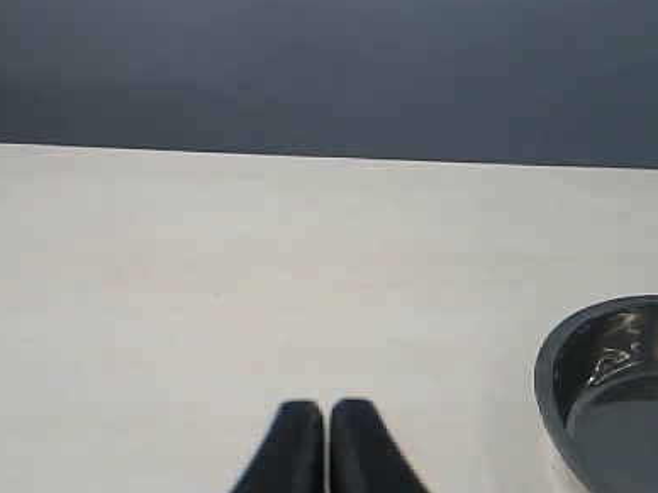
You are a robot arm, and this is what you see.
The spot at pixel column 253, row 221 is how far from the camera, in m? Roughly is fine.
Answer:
Roughly 0.61 metres from the viewpoint.
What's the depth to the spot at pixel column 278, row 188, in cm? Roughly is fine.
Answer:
I'd say 66 centimetres.
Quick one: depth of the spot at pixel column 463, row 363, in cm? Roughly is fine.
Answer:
48 centimetres from the camera.
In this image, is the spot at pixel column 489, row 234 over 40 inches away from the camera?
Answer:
No.
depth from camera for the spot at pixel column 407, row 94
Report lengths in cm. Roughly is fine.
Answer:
Roughly 103 centimetres from the viewpoint.
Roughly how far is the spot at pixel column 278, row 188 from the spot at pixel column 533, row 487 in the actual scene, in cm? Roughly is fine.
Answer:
Around 33 centimetres, point to point.
